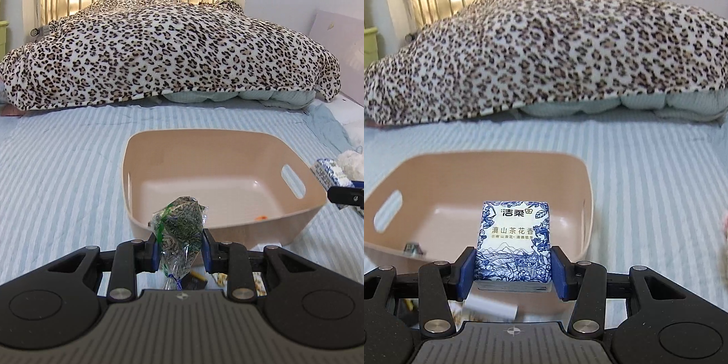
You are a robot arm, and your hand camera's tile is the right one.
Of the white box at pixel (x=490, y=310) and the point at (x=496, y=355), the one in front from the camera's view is the point at (x=496, y=355).
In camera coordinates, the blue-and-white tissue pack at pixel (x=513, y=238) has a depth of 135 mm.
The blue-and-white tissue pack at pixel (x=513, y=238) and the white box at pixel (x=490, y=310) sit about 157 mm from each other.
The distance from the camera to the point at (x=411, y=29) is 1297 mm.
